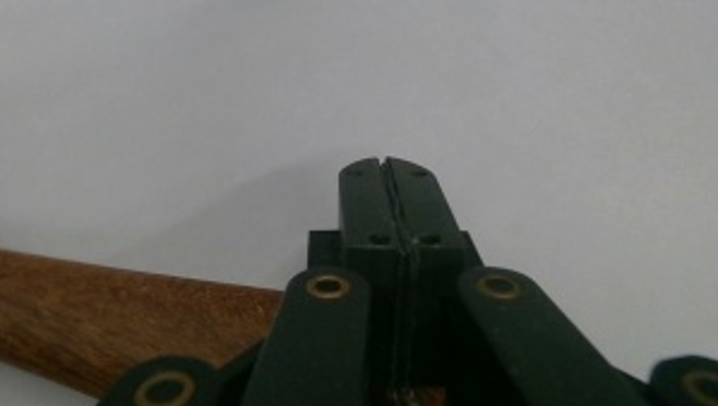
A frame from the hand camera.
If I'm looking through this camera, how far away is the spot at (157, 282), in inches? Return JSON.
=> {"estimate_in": 3.3}
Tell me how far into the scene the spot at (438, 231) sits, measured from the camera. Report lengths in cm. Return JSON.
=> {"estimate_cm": 7.7}
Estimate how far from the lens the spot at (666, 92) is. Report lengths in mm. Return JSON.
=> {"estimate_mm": 151}
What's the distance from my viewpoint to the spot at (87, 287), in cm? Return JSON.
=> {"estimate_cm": 8.2}
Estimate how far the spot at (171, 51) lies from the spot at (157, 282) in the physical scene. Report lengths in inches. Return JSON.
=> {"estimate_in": 2.7}
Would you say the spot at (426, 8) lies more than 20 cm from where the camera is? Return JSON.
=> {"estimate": false}
